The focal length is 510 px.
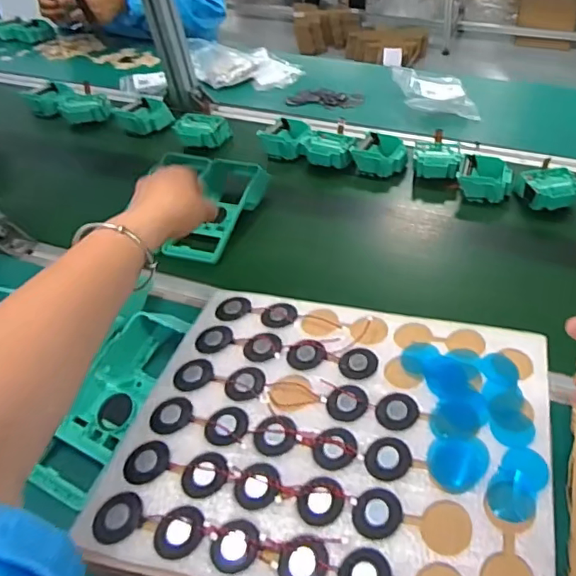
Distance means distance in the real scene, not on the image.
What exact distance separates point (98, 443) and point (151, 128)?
2.238 ft

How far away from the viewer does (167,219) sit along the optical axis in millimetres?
456

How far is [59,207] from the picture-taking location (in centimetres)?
104.8

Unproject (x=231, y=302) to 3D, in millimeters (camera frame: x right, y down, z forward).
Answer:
(-50, 13, 528)

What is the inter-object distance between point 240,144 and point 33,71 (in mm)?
832

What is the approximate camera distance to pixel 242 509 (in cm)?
38.3

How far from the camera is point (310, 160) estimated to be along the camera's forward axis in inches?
33.15

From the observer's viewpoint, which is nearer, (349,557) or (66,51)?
(349,557)

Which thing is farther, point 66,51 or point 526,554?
point 66,51

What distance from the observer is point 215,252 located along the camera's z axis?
0.710m

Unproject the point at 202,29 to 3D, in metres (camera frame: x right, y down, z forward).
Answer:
(-0.218, -0.710, 1.414)

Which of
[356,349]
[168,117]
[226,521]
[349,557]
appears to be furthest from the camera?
[168,117]

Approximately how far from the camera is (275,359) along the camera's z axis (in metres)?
0.467

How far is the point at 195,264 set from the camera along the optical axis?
0.693 metres

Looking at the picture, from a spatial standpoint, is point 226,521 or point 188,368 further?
point 188,368

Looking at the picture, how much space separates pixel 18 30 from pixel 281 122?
107.0 centimetres

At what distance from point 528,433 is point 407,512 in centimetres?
11.2

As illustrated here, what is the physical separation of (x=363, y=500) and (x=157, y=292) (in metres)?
0.404

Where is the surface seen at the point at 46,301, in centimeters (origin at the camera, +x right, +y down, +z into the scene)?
(-15.4, 0.7, 37.6)

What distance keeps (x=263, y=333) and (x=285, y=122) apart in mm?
556

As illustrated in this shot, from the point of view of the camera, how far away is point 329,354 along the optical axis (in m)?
0.460

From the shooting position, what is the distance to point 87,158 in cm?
114.6

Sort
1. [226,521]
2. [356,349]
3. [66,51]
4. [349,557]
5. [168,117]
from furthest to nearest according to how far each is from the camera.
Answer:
[66,51], [168,117], [356,349], [226,521], [349,557]
